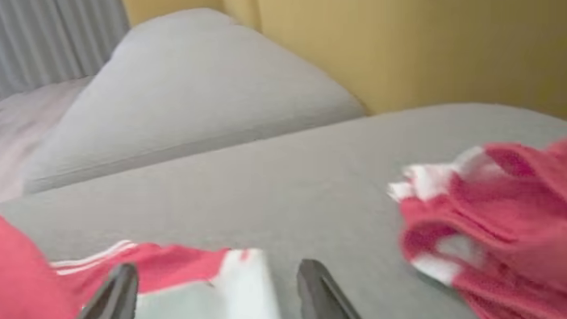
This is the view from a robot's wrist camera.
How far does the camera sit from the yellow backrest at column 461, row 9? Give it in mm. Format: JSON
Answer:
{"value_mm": 551}
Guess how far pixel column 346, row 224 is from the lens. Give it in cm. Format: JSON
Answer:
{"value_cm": 25.9}
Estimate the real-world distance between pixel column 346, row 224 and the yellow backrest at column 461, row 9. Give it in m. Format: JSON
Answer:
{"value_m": 0.397}
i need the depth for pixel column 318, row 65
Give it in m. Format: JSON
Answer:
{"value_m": 0.931}
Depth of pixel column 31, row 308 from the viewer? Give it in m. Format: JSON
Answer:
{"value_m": 0.165}
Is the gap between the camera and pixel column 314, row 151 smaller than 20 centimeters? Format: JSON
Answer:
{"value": false}
